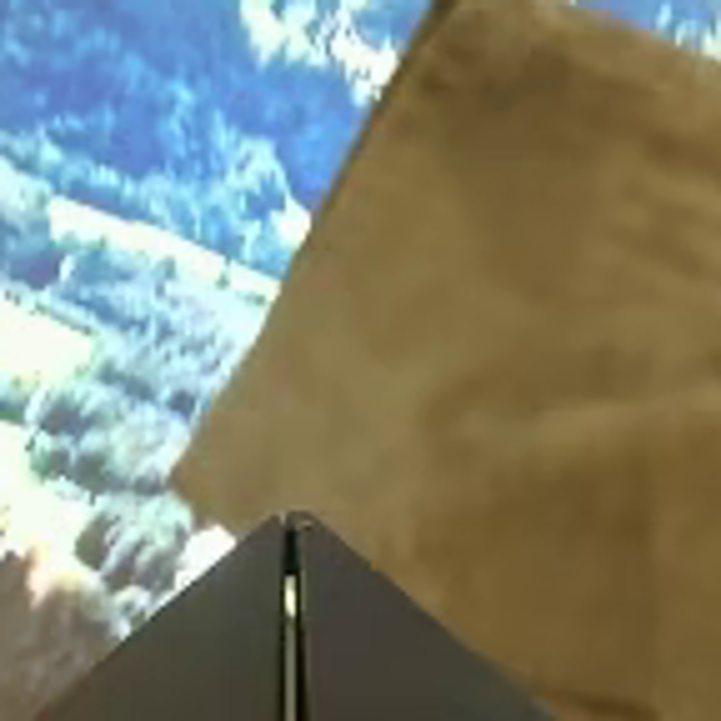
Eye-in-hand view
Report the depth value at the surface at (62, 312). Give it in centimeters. 44.1 centimeters
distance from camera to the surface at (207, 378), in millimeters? 437 millimeters
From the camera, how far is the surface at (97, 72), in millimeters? 458 millimeters
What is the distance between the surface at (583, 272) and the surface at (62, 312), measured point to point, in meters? 0.191 meters
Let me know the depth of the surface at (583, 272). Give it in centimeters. 44.3 centimeters
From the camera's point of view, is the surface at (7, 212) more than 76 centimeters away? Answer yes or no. No
